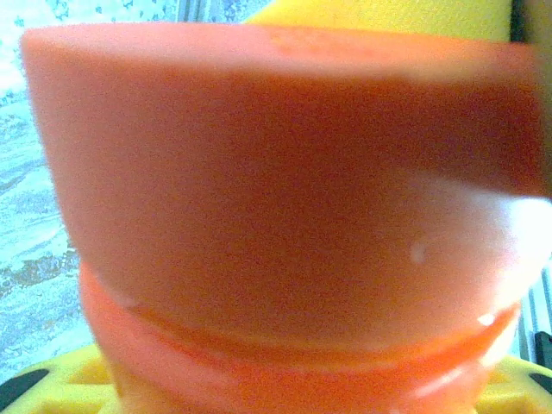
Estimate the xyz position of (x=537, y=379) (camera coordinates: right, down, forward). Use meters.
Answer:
(0.047, 0.032, 0.062)

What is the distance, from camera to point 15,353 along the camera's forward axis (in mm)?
257

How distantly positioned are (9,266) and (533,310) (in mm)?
649

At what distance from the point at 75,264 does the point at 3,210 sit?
0.302ft

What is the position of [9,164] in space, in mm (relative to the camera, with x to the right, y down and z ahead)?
(-293, -47, 361)

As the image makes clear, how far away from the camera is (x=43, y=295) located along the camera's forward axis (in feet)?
0.950

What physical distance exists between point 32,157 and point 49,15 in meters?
0.194

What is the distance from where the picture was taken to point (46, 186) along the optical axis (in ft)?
1.177

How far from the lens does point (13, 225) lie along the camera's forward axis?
320 mm

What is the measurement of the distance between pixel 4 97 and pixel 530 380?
560 mm

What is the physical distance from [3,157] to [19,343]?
0.215 m

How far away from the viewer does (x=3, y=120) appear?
0.398 m

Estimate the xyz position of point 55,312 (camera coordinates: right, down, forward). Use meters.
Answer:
(-0.190, 0.089, 0.284)

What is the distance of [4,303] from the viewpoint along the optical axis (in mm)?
276

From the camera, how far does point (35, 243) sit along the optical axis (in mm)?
315

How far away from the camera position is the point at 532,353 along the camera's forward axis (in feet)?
1.455

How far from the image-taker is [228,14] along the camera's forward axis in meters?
0.624

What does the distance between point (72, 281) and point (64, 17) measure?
362 mm
